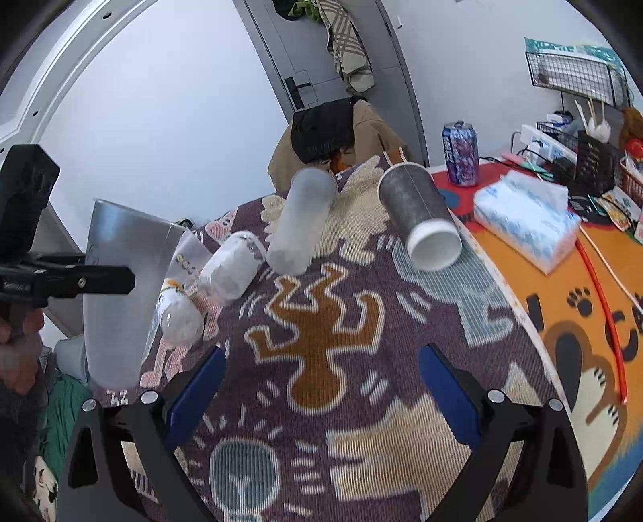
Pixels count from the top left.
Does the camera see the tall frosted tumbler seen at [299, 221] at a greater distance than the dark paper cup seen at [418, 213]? yep
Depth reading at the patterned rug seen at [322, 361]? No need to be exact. approx. 23 cm
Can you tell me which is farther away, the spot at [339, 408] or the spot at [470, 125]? the spot at [470, 125]
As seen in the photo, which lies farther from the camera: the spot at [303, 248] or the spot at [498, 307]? the spot at [303, 248]
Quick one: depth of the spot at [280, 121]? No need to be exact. approx. 140 cm
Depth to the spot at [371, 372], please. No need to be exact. approx. 21 cm
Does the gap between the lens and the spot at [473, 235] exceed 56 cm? nope
